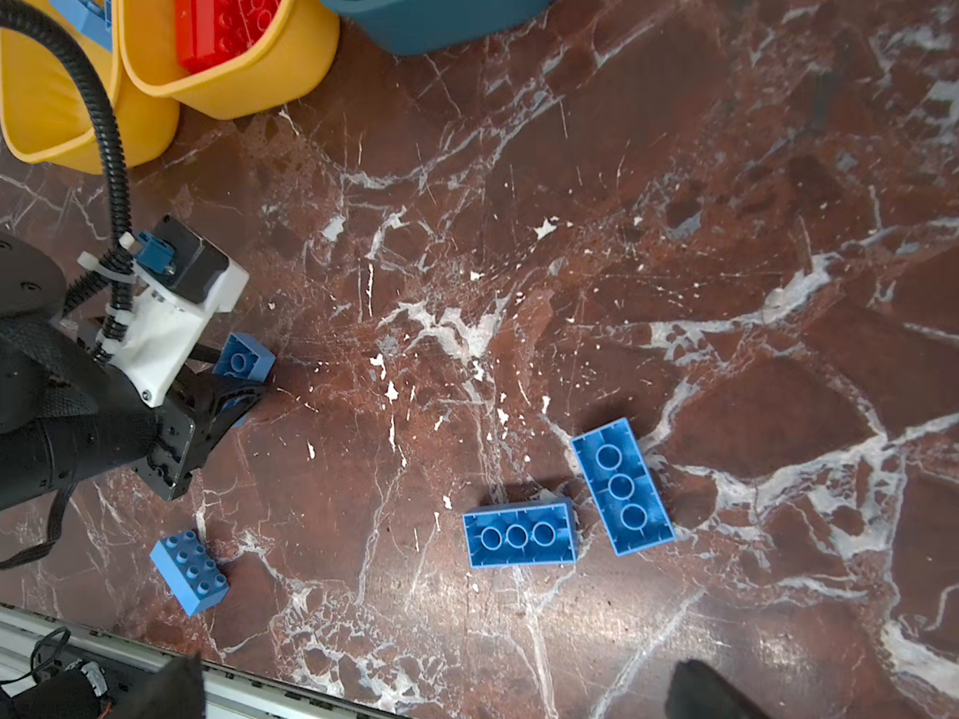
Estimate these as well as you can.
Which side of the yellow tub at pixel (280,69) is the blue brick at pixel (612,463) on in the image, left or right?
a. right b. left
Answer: a
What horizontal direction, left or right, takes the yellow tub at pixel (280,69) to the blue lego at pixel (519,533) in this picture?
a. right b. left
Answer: a
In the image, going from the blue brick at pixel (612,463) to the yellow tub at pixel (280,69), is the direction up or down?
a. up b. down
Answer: a
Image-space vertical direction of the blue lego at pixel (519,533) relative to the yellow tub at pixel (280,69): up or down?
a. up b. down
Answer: b
